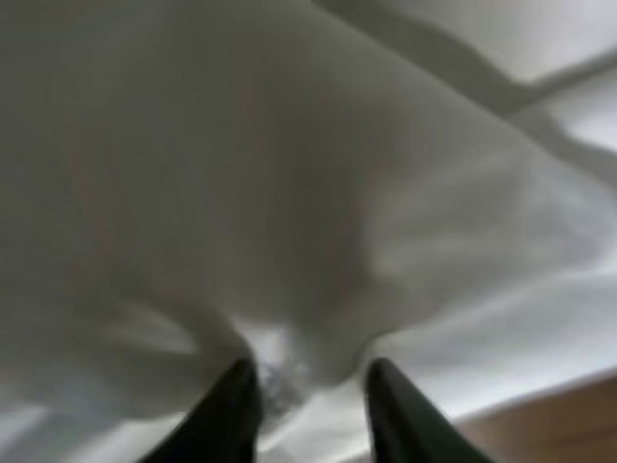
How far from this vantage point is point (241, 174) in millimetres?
84

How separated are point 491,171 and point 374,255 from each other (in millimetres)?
31

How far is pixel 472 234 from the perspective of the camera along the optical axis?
0.318 ft

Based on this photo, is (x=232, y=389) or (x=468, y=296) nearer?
(x=232, y=389)

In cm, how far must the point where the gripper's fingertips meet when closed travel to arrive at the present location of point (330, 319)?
1.5

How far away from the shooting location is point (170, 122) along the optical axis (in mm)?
78

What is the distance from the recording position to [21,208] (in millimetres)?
82

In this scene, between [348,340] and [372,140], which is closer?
[372,140]

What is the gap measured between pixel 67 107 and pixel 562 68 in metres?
0.095

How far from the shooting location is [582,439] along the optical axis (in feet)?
0.473

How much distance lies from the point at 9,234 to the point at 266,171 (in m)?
0.053

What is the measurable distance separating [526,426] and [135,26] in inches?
6.18

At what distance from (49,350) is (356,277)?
74 millimetres

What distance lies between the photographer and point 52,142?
0.253 ft

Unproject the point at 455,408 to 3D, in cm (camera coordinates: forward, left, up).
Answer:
(12.6, -4.5, -5.4)

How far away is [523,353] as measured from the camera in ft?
0.390

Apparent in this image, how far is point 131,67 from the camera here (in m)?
0.073

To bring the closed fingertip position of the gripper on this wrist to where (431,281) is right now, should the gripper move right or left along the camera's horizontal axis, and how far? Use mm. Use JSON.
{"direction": "right", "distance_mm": 30}

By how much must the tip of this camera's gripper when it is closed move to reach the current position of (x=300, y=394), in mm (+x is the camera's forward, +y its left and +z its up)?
(20, 2, -11)

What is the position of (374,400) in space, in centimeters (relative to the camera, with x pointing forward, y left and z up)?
(8.6, -1.4, -3.5)

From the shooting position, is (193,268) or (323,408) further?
(323,408)

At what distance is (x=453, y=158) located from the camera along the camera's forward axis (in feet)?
0.287

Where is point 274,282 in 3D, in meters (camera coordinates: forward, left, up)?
(0.096, 0.008, -0.012)

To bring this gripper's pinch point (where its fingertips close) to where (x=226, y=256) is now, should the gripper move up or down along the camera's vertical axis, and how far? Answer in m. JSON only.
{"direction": "up", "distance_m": 0.028}
